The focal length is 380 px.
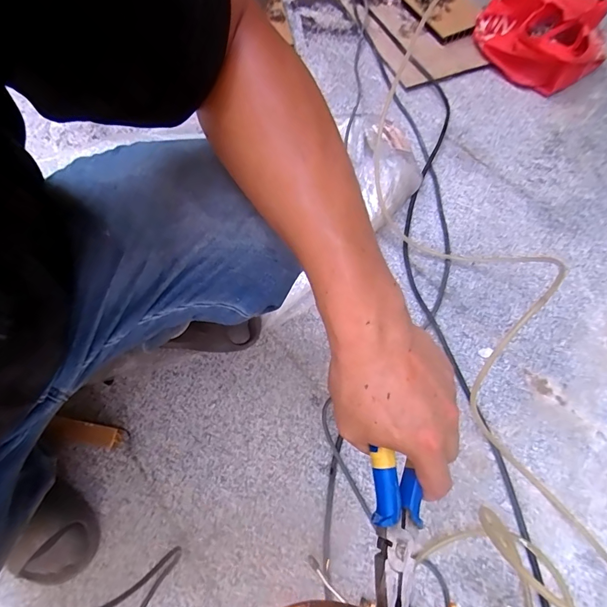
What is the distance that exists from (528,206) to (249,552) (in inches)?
33.21

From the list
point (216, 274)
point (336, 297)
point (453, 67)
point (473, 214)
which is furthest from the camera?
point (453, 67)

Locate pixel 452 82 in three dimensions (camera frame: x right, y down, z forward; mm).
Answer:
(393, -580, 983)

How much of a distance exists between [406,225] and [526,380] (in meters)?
0.378

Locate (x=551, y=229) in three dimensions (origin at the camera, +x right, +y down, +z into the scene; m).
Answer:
(0.519, -0.154, 0.769)

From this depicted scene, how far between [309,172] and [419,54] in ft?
3.318

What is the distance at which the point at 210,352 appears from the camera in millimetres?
687

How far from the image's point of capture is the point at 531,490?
565mm

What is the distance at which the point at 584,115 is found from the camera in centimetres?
91.3

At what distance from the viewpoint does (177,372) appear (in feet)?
2.217

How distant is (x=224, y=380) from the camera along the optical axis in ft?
2.179

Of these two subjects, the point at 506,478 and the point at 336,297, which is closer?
the point at 336,297

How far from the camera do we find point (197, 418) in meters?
0.640

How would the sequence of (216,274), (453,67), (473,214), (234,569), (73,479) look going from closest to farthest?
(216,274) → (234,569) → (73,479) → (473,214) → (453,67)

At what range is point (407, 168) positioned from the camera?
0.733 m

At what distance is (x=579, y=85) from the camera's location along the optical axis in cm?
95.6

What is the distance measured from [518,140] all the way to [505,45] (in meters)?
0.271

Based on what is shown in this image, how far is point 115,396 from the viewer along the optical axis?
66.4 centimetres

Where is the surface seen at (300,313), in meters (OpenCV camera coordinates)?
(-0.005, 0.020, 0.696)

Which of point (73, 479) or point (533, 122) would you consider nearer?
point (73, 479)

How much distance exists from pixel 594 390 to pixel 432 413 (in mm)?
561

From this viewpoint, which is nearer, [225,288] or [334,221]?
[334,221]

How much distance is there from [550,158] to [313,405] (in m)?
0.787
